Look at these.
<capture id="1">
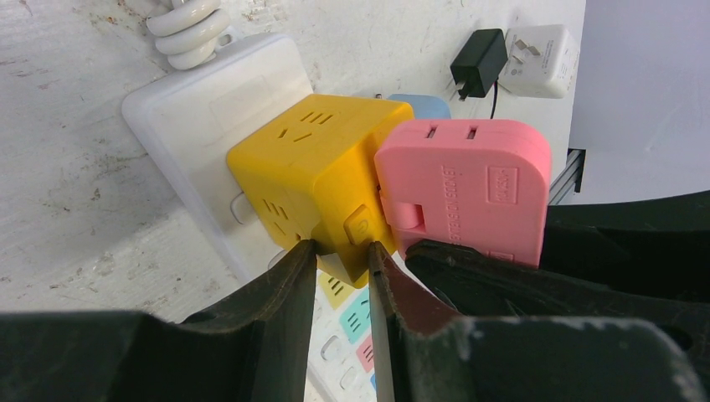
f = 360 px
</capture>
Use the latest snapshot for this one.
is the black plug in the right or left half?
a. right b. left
a

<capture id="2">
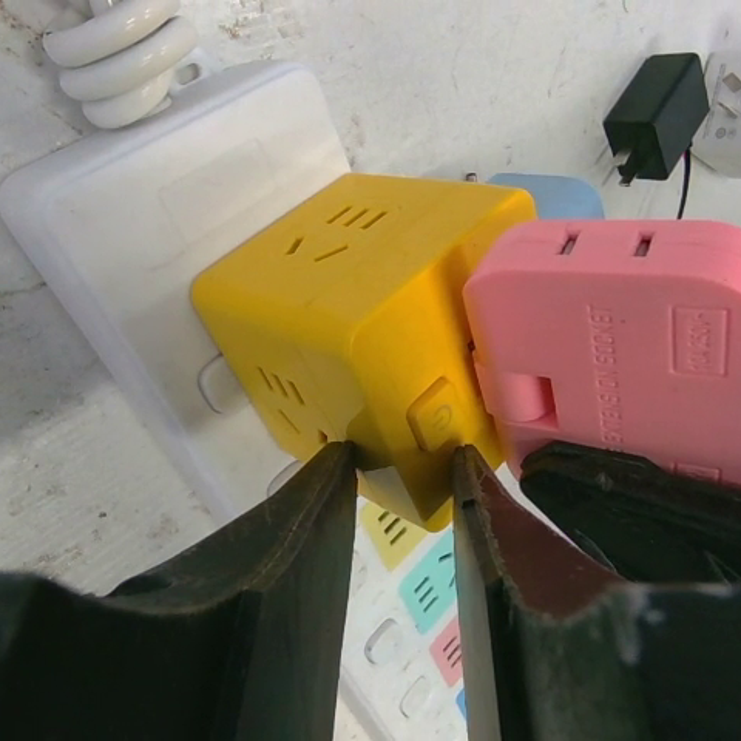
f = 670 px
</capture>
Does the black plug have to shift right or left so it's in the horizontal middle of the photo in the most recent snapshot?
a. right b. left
b

